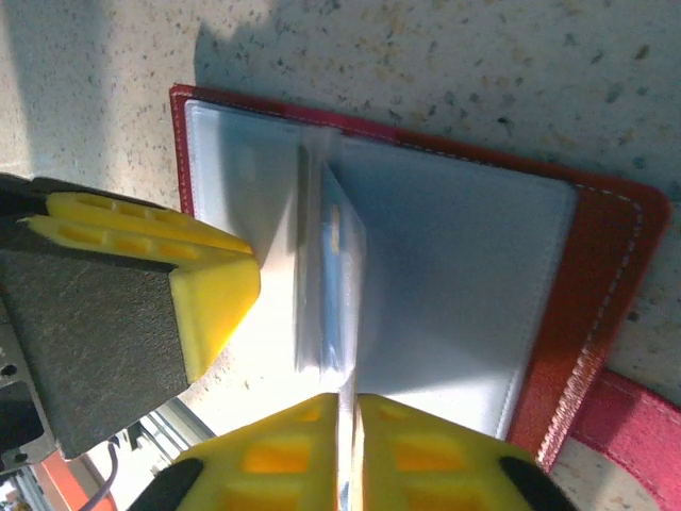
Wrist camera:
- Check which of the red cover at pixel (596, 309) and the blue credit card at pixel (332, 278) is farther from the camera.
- the blue credit card
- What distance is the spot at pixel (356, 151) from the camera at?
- about 11.4 cm
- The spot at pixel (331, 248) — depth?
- about 12.6 cm
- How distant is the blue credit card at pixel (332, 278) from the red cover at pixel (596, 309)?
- about 7.0 cm
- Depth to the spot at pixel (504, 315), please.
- about 10.0 cm
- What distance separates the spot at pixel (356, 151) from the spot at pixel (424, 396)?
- about 7.5 cm
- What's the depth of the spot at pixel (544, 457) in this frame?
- about 10.4 cm
